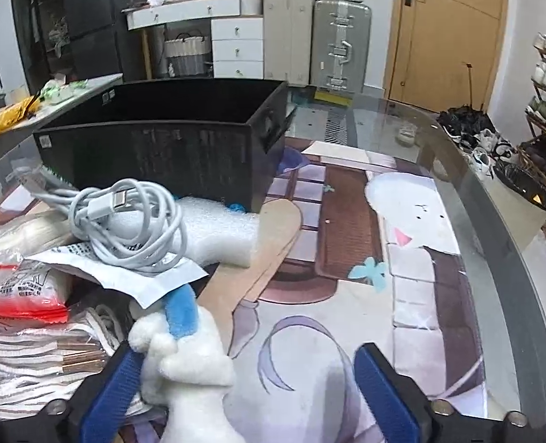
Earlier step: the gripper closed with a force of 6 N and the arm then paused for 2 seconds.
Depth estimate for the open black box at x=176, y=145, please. approx. 0.16 metres
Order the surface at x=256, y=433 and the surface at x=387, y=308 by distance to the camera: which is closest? the surface at x=256, y=433
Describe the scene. A cluttered tabletop with a colourful printed surface holds an open black box, a coiled pale cable, plastic-wrapped items and a white plush-looking object. Two dark blue gripper fingers reach in from the bottom edge. Behind the table are white drawers, a grey suitcase, a wooden door and a pile of shoes on the floor.
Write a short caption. A robot gripper reaches over a cluttered table with an open black box and a coiled cable.
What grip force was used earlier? The gripper closed with a force of 6 N.
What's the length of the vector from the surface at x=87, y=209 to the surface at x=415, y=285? approx. 0.19 metres
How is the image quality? The room is evenly lit and most things are clear, though the picture is a little soft, especially in the background.
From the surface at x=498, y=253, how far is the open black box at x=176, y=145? approx. 0.26 metres
